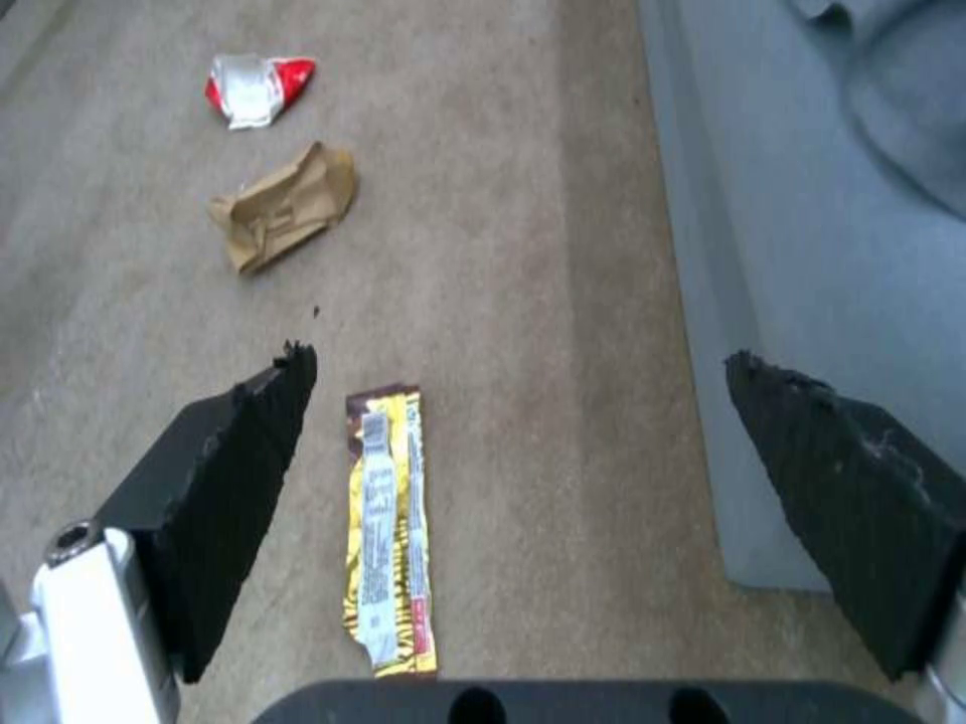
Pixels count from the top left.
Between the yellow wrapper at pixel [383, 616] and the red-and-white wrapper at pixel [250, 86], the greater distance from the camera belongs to the red-and-white wrapper.
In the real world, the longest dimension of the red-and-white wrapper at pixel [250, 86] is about 147 mm.
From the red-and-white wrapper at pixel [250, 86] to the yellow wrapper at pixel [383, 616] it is 637 mm.
